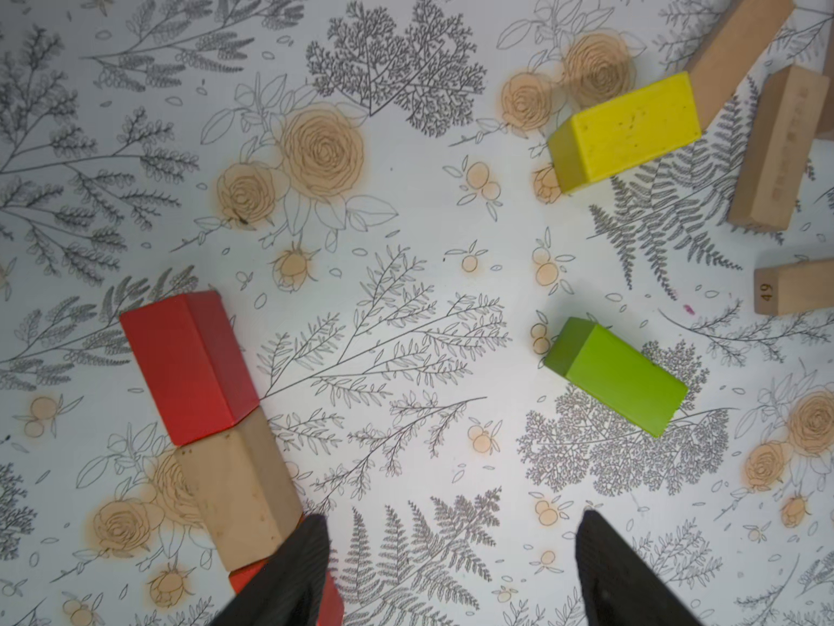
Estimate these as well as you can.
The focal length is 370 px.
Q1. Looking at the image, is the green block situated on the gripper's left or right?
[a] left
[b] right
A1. b

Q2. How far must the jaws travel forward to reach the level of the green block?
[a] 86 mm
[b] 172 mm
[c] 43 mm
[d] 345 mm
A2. a

